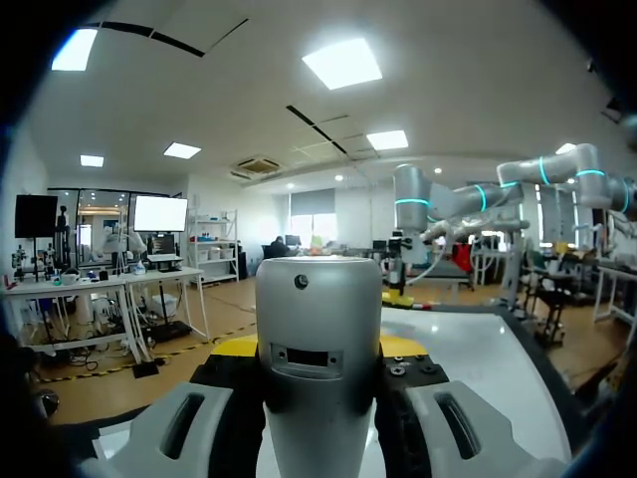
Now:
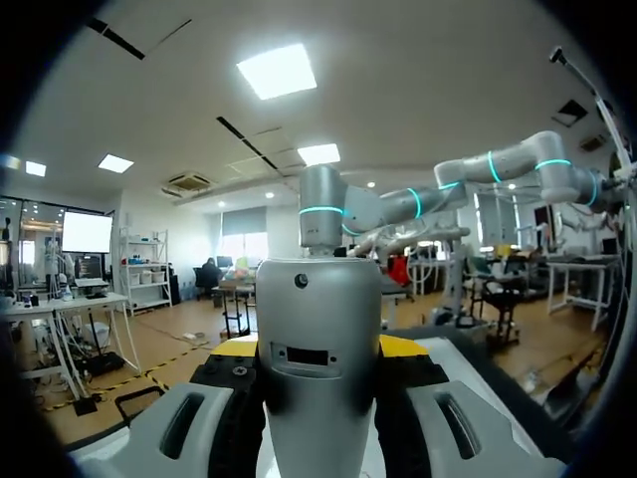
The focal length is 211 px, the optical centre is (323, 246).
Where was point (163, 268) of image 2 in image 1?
[232, 245]
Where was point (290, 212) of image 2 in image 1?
[359, 194]
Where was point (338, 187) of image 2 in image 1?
[425, 184]
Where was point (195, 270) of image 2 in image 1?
[263, 247]
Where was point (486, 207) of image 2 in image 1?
[547, 201]
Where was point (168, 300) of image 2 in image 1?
[235, 275]
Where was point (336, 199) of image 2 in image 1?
[423, 193]
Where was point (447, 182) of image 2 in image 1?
[507, 181]
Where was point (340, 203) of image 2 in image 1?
[426, 196]
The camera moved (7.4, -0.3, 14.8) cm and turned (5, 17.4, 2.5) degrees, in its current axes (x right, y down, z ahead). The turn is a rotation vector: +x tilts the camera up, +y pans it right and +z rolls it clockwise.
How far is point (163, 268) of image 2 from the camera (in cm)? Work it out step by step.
Match in image 1: (232, 245)
Lens distortion: too large to triangulate
Estimated depth ≈ 383.0 cm
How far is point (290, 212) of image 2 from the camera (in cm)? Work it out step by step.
Match in image 1: (359, 194)
Lens distortion: small
Corrected for the turn = (359, 194) rotated by (-5, -17.4, -2.5) degrees = (292, 213)
Parallax in x = 292 - 290 = 2 px, too small to triangulate
Estimated depth ≈ 508.3 cm
